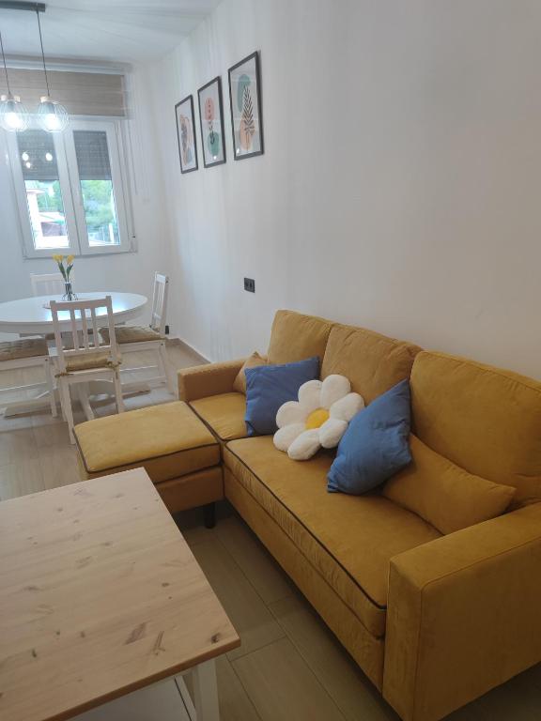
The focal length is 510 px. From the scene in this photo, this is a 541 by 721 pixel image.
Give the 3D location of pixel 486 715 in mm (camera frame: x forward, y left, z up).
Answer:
(1448, -619, -1017)

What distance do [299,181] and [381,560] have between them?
211cm

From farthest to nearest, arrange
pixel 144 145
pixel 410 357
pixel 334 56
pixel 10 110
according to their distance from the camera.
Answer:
pixel 144 145 > pixel 10 110 > pixel 334 56 > pixel 410 357

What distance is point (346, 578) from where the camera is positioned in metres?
1.43

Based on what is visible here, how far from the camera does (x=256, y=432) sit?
2318mm

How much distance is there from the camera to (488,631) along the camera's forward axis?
1303 mm

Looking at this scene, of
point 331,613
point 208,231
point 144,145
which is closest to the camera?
point 331,613

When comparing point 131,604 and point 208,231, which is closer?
point 131,604

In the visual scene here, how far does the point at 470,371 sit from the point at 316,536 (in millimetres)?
726

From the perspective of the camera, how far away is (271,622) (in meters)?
1.80

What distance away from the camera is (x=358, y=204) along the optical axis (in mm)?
2404

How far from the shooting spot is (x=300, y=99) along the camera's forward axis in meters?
2.69

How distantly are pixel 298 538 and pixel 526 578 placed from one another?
0.68 meters

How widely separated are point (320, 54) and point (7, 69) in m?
3.30

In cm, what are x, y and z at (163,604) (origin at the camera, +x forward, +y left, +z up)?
(127, 27, -61)

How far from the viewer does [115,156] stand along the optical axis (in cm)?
506

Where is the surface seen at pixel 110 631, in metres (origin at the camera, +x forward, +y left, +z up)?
(1.20, 0.38, -0.64)

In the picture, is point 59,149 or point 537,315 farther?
point 59,149

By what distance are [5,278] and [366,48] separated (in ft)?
13.2

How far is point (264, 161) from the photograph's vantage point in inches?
124

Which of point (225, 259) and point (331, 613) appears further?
point (225, 259)

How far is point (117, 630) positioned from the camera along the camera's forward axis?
3.95 feet

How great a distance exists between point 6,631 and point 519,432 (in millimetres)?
1439
